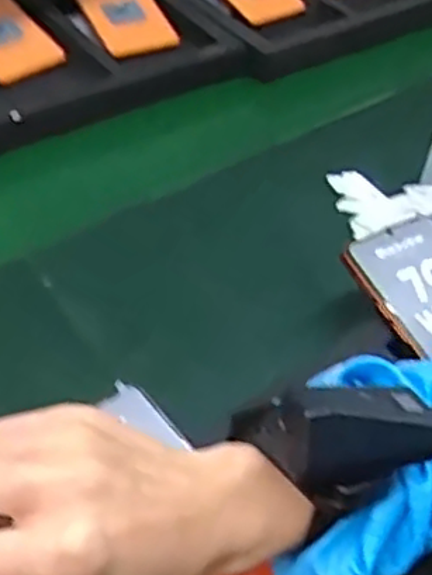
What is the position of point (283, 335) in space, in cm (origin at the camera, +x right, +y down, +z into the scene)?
(4.2, 3.0, 49.3)

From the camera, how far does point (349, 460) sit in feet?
0.979

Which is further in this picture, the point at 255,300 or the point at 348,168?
the point at 348,168

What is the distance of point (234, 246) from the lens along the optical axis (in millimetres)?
537

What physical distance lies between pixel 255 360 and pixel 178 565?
0.193 m

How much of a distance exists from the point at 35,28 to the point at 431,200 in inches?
15.95

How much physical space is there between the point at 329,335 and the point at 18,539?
0.268m

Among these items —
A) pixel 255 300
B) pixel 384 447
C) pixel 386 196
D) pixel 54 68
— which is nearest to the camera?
pixel 384 447

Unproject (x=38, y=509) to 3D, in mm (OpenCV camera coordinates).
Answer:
(-62, 77, 273)

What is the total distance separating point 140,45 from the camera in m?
0.739

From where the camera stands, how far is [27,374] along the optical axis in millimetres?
480

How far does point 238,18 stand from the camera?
767 millimetres

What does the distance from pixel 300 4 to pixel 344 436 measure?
607 mm

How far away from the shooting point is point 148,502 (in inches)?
11.53

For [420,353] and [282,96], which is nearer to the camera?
[420,353]

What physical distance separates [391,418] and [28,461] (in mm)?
138

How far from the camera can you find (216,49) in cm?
73.1

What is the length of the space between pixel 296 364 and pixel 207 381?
5.5 centimetres

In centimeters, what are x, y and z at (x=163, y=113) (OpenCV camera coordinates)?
(-4.5, -15.1, 67.7)

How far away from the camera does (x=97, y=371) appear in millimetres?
475

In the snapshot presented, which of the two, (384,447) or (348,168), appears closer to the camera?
(384,447)

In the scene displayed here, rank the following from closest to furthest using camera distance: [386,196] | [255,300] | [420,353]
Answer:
[420,353]
[255,300]
[386,196]

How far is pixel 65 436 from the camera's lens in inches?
11.74
